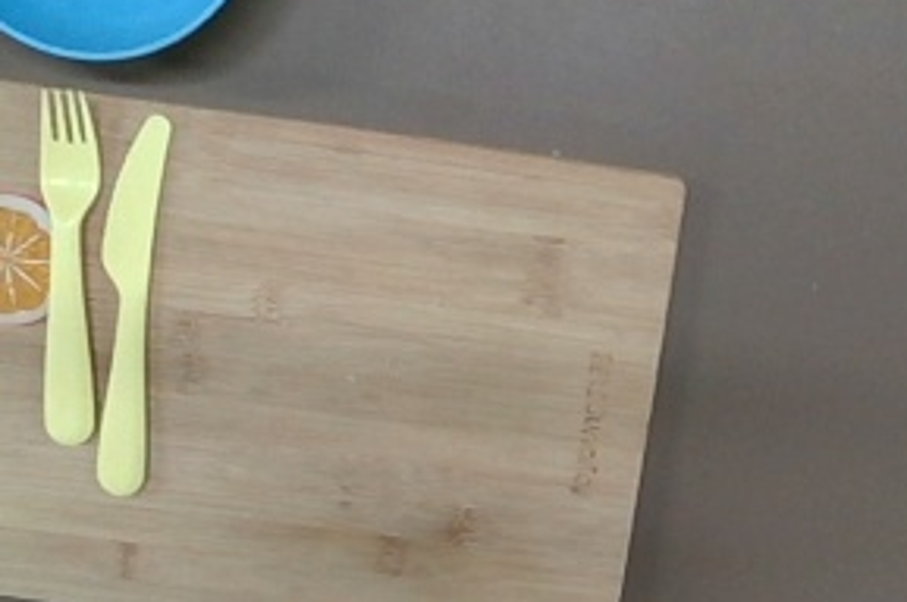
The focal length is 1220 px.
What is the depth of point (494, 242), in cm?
54.5
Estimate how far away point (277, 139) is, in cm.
53.4
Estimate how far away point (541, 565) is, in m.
0.572
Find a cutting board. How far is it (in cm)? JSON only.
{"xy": [409, 330], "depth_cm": 55.0}
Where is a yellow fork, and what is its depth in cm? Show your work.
Pixel: (67, 158)
Edge pixels: (70, 92), (70, 443)
Size in the image = 443 - 92 = 351 px
Physical size ~ 15.7 cm
Distance from the camera = focal length * physical size / size in the image = 1220 * 15.7 / 351 = 54.6 cm
